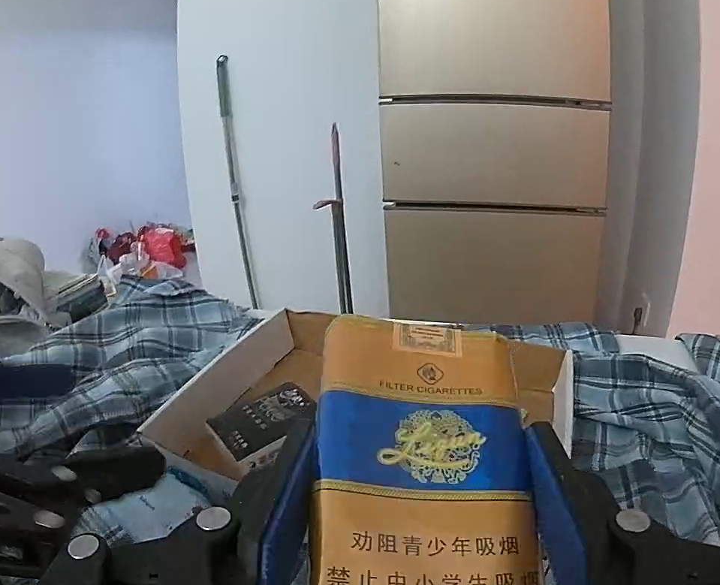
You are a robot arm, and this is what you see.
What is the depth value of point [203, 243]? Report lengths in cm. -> 186.4 cm
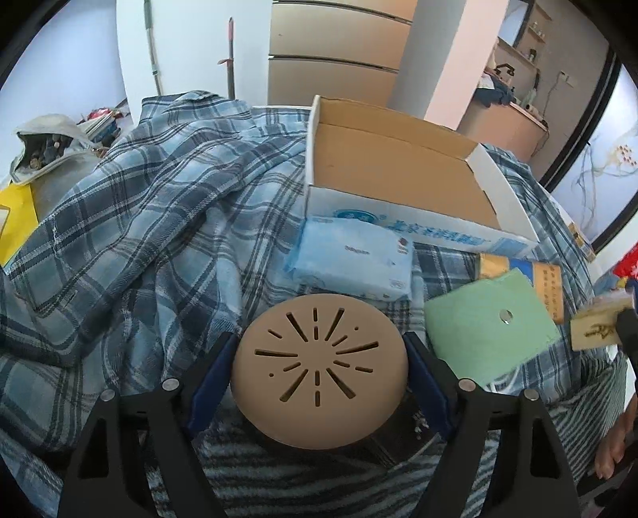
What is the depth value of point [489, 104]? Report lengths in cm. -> 84.7 cm
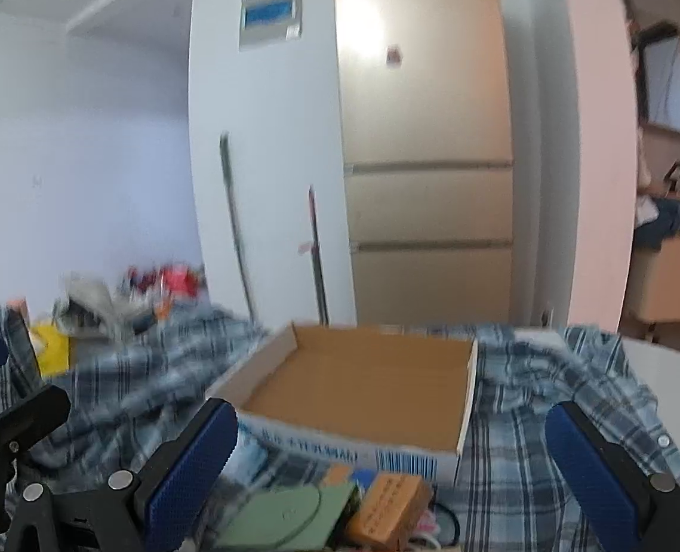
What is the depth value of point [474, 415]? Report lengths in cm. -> 32.8 cm
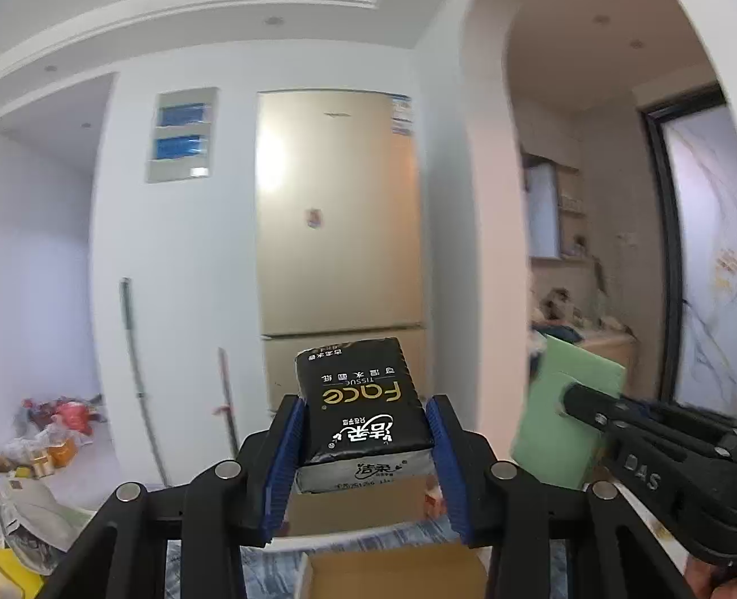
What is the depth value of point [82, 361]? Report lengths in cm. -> 244.0 cm
